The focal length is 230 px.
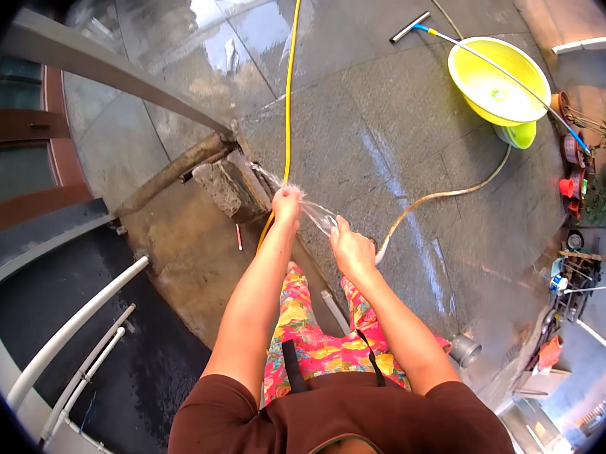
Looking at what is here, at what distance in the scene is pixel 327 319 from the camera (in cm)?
130.4

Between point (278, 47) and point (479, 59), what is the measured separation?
3.813 feet

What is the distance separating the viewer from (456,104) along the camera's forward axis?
101.4 centimetres

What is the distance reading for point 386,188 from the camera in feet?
3.67

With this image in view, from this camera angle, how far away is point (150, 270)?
1098 millimetres

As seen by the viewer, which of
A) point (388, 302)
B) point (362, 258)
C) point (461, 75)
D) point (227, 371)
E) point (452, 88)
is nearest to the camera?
point (227, 371)

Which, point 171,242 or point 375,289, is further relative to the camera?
point 171,242

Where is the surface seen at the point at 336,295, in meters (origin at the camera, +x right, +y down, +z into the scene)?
(0.180, 0.369, 1.212)

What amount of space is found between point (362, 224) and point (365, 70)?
79.9 cm

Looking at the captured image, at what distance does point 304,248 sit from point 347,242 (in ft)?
2.40

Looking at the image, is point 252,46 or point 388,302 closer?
point 388,302

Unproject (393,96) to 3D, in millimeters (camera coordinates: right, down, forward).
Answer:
(465, -667, 991)

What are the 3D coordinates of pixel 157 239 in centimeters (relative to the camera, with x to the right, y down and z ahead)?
(-78.5, 7.8, 107.7)

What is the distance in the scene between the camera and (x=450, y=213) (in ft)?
3.91

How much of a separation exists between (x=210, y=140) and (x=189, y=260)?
0.63m

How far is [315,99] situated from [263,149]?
1.130ft

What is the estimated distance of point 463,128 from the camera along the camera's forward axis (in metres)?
1.06

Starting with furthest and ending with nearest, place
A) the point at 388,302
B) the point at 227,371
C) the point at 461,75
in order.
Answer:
the point at 461,75 → the point at 388,302 → the point at 227,371

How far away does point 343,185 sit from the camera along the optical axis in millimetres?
1092

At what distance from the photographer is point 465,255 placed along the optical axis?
1.28 metres

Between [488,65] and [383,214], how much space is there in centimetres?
118.3

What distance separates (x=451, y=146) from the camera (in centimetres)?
108.4
